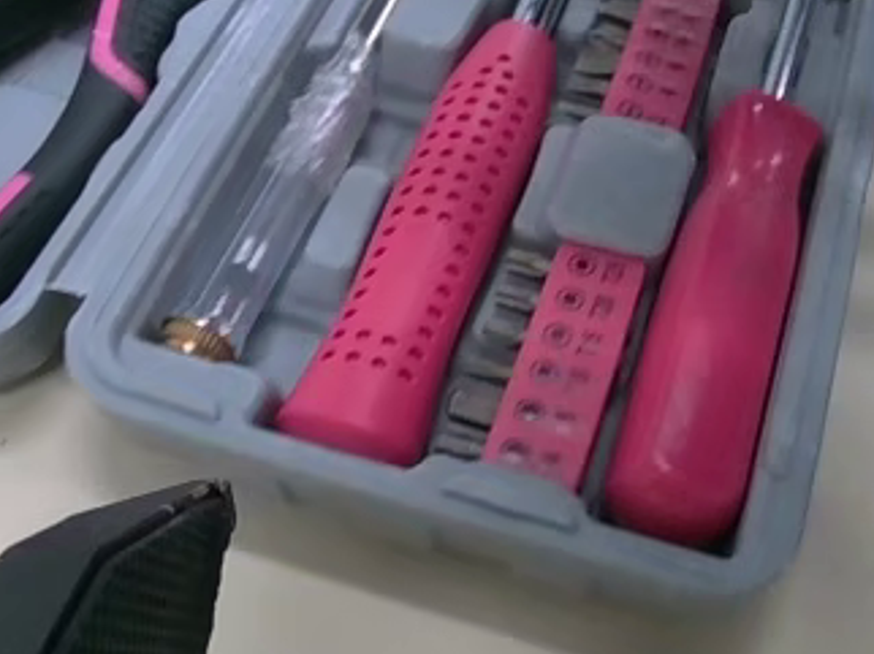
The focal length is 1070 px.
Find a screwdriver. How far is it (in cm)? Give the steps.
Position in the image: (305, 164)
Endpoints: (287, 124), (347, 160)
Apparent size = √((347 − 287)² + (160 − 124)²) = 70 px
Physical size ≈ 1.3 cm
Depth = focal length × physical size / apparent size = 1070 × 1.3 / 70 = 19.9 cm
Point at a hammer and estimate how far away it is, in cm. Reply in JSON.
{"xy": [365, 394], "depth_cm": 17.0}
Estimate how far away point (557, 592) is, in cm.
16.6
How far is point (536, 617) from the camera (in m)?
0.166
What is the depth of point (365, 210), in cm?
19.7
